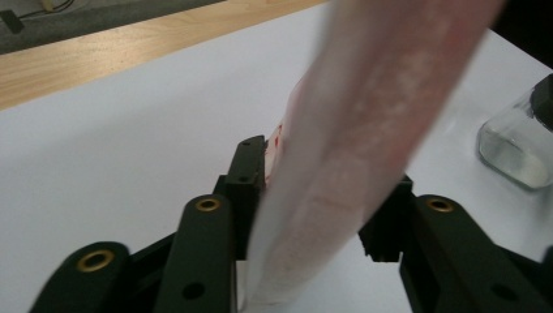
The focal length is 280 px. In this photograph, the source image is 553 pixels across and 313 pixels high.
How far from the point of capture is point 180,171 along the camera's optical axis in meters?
0.21

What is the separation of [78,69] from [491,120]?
1.438 ft

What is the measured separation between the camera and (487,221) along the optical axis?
26.2 cm

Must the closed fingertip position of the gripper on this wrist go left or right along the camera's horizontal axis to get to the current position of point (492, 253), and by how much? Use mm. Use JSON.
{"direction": "right", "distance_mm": 35}

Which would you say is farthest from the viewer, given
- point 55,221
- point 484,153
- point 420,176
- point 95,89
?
point 484,153

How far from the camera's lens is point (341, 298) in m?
0.19

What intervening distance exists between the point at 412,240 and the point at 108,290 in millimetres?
72

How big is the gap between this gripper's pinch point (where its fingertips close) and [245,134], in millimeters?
140

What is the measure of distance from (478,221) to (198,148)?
259mm

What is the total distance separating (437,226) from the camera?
2.62 inches

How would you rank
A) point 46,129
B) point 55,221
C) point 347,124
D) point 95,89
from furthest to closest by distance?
point 95,89 → point 46,129 → point 55,221 → point 347,124

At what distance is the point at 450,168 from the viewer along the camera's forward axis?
287mm

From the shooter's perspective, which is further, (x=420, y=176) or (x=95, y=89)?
(x=420, y=176)

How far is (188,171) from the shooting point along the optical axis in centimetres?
21.5

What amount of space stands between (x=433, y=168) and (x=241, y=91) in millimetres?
204

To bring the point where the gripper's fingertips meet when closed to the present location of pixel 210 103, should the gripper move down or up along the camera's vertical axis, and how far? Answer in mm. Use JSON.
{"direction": "up", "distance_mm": 50}

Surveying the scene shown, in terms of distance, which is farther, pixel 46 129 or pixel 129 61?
pixel 129 61

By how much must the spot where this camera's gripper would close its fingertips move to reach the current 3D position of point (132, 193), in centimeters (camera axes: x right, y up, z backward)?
(-11.0, -2.4, -8.5)

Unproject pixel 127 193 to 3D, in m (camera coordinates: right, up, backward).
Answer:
(-0.104, -0.026, -0.195)

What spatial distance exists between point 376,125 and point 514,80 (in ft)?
1.63

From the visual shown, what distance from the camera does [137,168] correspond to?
0.678 ft

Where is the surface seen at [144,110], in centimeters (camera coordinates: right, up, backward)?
(-11.1, 3.9, -23.6)

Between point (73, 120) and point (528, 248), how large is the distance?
0.41m

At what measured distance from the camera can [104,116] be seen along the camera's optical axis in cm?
22.4

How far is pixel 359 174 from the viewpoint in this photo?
67 millimetres

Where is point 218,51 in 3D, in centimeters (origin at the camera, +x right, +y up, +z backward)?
(-6.1, 11.1, -29.7)

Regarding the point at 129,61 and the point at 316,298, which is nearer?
the point at 316,298
